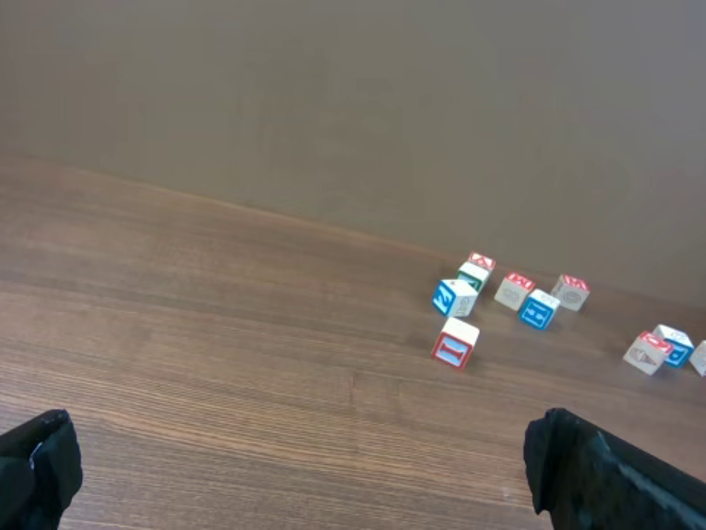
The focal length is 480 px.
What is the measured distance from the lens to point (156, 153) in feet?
1.901

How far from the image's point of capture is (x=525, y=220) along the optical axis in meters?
0.654

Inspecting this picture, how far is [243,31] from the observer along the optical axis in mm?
520

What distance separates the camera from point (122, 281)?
40.6 centimetres

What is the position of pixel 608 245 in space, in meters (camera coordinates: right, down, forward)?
(0.344, -0.027, 0.678)

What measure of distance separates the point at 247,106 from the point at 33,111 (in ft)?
0.863

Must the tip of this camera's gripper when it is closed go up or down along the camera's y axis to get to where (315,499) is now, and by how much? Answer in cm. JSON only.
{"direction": "down", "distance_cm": 10.6}

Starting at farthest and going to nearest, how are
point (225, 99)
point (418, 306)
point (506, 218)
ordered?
point (506, 218) → point (225, 99) → point (418, 306)

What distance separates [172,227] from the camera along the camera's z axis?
1.687 ft

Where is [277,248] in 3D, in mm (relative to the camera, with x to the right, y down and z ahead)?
(-87, -19, 540)

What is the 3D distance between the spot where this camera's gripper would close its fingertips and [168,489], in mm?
211

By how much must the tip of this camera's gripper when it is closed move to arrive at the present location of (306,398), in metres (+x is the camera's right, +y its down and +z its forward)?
(-0.025, 0.065, 0.257)

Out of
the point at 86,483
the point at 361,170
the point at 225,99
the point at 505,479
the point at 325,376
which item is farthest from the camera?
the point at 361,170

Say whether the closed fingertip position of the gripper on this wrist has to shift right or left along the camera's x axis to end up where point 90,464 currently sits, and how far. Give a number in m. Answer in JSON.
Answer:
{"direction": "left", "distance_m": 0.139}

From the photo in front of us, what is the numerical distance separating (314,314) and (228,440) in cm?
16.7

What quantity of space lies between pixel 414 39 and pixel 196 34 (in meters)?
0.243

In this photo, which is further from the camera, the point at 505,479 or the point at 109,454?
the point at 505,479

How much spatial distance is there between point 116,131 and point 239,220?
18.7cm

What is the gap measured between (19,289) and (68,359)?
0.096 m

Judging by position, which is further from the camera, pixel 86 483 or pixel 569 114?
pixel 569 114

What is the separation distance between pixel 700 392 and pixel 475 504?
0.348 m

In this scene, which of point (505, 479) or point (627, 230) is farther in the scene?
point (627, 230)

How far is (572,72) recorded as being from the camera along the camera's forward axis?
565mm

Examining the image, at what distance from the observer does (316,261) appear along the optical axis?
1.765ft

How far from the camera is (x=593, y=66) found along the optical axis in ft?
1.850

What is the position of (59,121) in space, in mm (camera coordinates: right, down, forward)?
(-359, -176, 551)

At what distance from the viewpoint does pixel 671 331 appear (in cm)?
55.8
